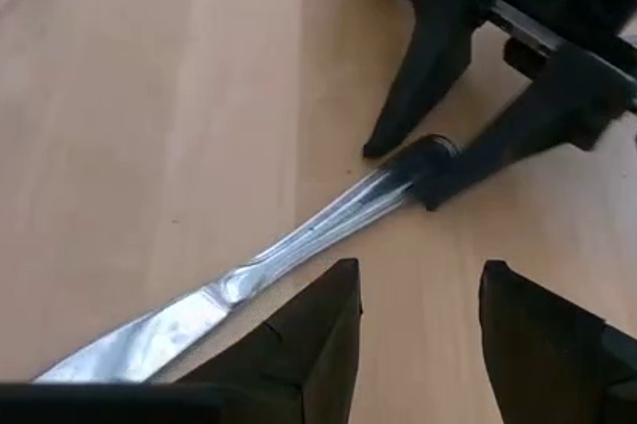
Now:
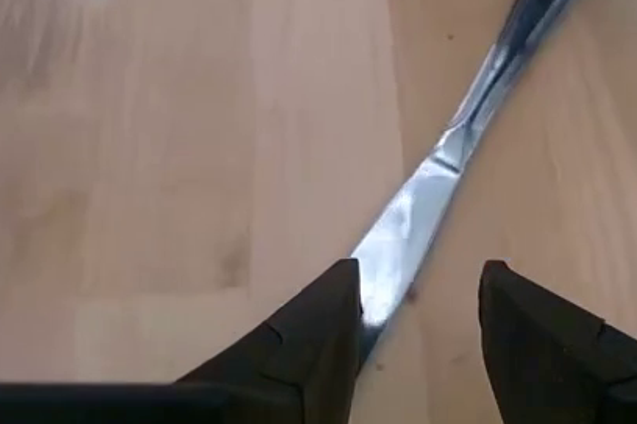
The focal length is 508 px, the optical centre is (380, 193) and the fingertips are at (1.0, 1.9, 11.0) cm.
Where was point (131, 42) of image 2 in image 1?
[40, 134]
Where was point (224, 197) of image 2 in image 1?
[111, 296]
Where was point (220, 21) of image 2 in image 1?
[137, 123]
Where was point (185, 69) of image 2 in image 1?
[91, 165]
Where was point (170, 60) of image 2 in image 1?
[78, 155]
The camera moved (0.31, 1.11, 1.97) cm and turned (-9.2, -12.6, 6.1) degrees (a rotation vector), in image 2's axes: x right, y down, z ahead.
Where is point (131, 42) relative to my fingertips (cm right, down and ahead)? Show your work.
Same point in image 1: (40, 134)
Lens distortion: small
Without the rotation = (40, 134) rotated by (9.2, 12.6, -6.1) degrees = (169, 89)
Shift in y = 89 - 42 = 47 px
Pixels from centre = 89 - 193 = -104 px
Depth = (focal length · move down - pixels from centre · move ahead) / shift = (508 · 1.11 - (-104) · 1.97) / 47 = (563.88 - (-204.88)) / 47 = 768.76 / 47 = 16.4 cm
Right of the camera = (x - centre x) · depth / focal length = (131 - 380) · 16.4 / 508 = -8.0 cm
Down from the camera = (y - centre y) · depth / focal length = (42 - 193) · 16.4 / 508 = -4.9 cm
Offset = (right, down, depth) - fingertips = (-8.0, -4.9, 16.4) - (1.0, 1.9, 11.0) = (-9.0, -6.8, 5.4) cm
Between the fingers? no
